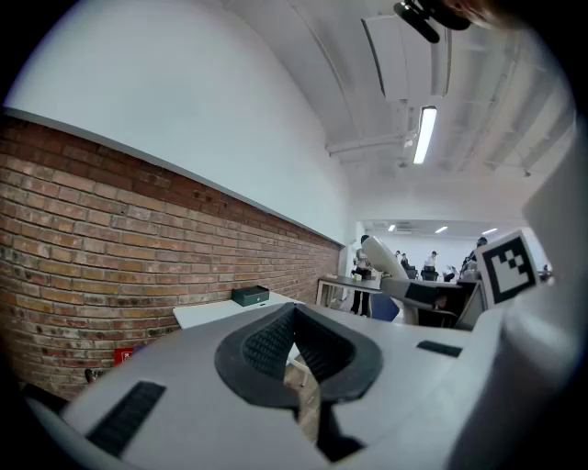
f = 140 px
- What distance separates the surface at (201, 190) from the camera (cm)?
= 69.8
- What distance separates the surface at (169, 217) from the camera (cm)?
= 56.1
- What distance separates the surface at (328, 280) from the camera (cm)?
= 217.0
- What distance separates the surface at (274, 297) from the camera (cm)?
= 106.3
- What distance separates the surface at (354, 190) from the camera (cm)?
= 349.5
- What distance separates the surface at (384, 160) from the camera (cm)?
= 237.9
